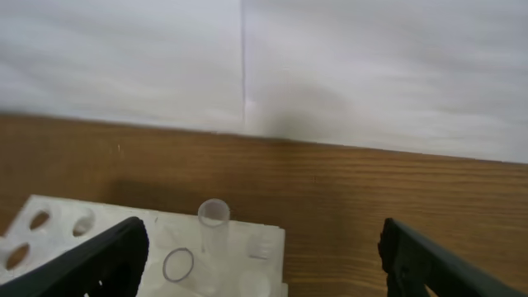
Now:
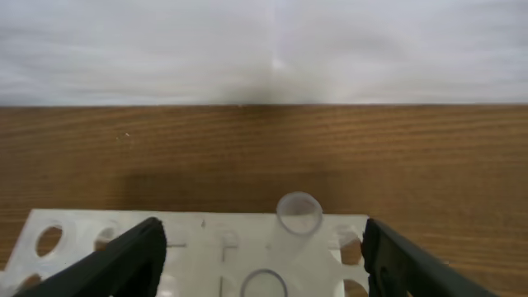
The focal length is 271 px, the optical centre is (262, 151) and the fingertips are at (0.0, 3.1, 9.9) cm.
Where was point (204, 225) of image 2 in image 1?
[156, 221]
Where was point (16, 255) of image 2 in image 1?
[14, 228]
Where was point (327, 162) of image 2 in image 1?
[284, 189]
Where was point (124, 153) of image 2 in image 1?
[114, 162]
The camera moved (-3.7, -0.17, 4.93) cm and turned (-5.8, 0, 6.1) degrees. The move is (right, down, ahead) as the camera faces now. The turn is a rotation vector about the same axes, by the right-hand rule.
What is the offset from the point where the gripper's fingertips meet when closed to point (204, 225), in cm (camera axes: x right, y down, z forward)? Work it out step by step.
In image 1: (156, 221)
Lens distortion: small
With the camera's turn undone = (156, 221) rotated by (5.8, 0, -6.1) degrees = (165, 203)
Shift in x = 165 − 204 = -39 px
Pixels from centre = 165 − 262 = -97 px
Depth = (focal length × move right − pixels from centre × move ahead) ÷ shift = (271 × (-3.7) − (-97) × 4.93) ÷ (-39) = (-1002.7 − (-478.21)) ÷ (-39) = -524.49 ÷ (-39) = 13.4 cm
Right of the camera = (x − centre x) × depth ÷ focal length = (204 − 262) × 13.4 ÷ 271 = -2.9 cm
Down from the camera = (y − centre y) × depth ÷ focal length = (225 − 151) × 13.4 ÷ 271 = 3.7 cm
Offset = (right, down, depth) − fingertips = (-2.9, 3.7, 13.4) − (0.0, 3.1, 9.9) = (-2.9, 0.6, 3.5) cm
Would the fingertips close on that exact spot? no
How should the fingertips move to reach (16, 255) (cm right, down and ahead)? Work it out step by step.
In image 1: (14, 228)
Lens distortion: small
With the camera's turn undone = (14, 228) rotated by (5.8, 0, -6.1) degrees = (29, 224)
Shift in y = 224 − 255 = -31 px
Pixels from centre = 224 − 151 = 73 px
Depth = (focal length × move down − pixels from centre × move ahead) ÷ shift = (271 × (-0.17) − 73 × 4.93) ÷ (-31) = (-46.07 − 359.89) ÷ (-31) = -405.96 ÷ (-31) = 13.1 cm
Right of the camera = (x − centre x) × depth ÷ focal length = (16 − 262) × 13.1 ÷ 271 = -11.9 cm
Down from the camera = (y − centre y) × depth ÷ focal length = (255 − 151) × 13.1 ÷ 271 = 5.0 cm
Offset = (right, down, depth) − fingertips = (-11.9, 5.0, 13.1) − (0.0, 3.1, 9.9) = (-11.9, 1.9, 3.2) cm
Would the fingertips close on that exact spot? no
